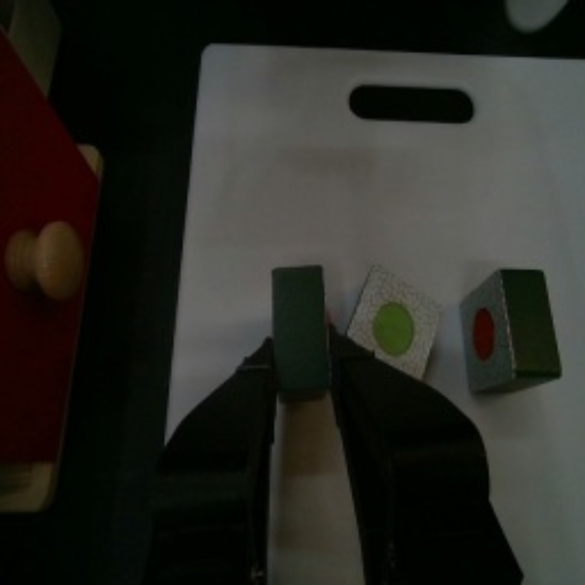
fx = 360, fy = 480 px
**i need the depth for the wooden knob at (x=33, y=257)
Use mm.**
Somewhere near 131 mm.

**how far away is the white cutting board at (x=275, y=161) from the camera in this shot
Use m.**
Estimated at 0.201 m.

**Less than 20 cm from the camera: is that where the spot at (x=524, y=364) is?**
Yes

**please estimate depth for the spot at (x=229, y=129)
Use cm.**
The spot at (x=229, y=129) sits about 20.6 cm away.

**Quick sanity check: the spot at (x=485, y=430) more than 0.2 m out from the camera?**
No

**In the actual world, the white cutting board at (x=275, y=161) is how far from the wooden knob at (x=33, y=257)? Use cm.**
The distance is about 12.0 cm.

